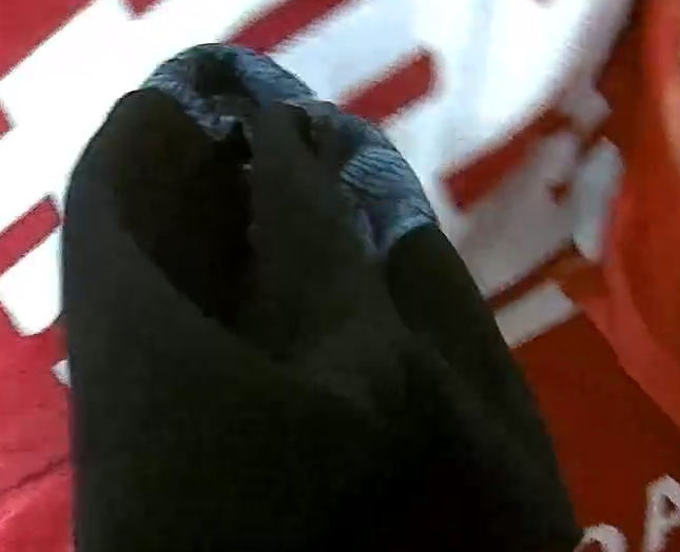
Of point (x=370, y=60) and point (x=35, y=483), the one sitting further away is point (x=35, y=483).
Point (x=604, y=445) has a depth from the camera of 22.2 cm.
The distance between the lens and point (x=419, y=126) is 26.4 cm.
